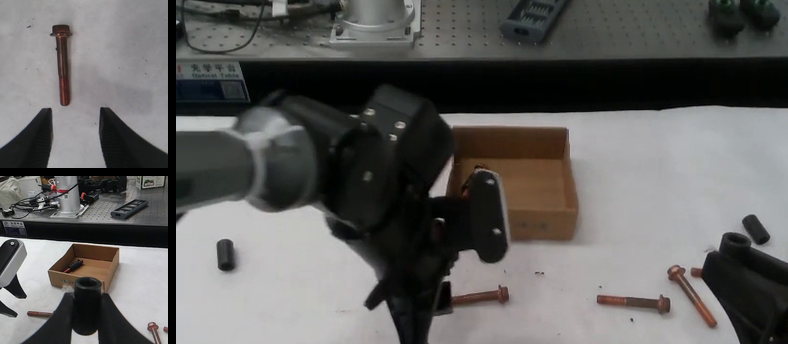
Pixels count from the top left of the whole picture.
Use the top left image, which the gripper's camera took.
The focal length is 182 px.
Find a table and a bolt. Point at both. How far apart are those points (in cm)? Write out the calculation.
Table: at (140, 46), depth ≈ 16.7 cm
Bolt: at (62, 64), depth ≈ 17.9 cm
Offset in the image plane ≈ 7.3 cm
Depth offset = 17.9 - 16.7 = 1.2 cm
Straight-line distance = √(offset in the image plane² + depth offset²) = √(7.3² + 1.2²) = 7.4 cm
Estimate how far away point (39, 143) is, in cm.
8.3
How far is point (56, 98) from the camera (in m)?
0.191
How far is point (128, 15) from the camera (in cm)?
16.8
